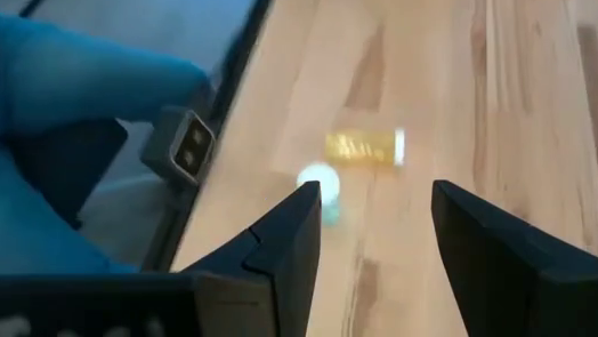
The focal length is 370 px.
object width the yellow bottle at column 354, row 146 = 3 centimetres
